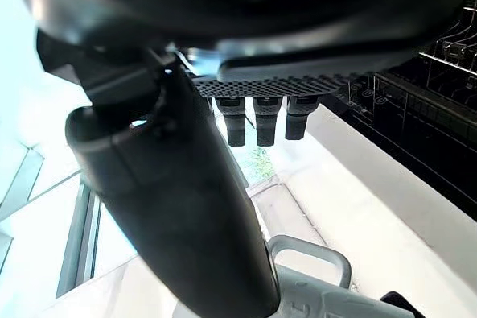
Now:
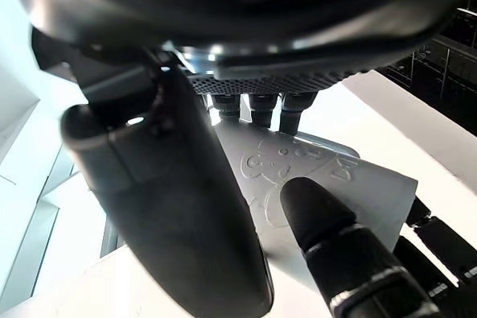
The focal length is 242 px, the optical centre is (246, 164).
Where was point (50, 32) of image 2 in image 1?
on the gripper
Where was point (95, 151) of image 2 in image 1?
on the gripper
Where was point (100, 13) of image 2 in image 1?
on the gripper
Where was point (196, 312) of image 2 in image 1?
on the gripper
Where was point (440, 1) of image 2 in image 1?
on the gripper
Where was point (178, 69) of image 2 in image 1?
on the gripper
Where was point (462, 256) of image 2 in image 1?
out of view
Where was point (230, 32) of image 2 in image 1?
on the gripper
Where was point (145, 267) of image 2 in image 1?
on the gripper
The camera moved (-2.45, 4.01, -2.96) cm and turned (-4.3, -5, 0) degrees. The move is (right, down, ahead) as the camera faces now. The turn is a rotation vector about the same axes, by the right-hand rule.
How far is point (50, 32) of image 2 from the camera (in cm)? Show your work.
In image 1: it moves with the camera, so can't triangulate
Depth ≈ 4.3 cm
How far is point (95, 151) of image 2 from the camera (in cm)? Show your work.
In image 1: it moves with the camera, so can't triangulate
Depth ≈ 4.7 cm
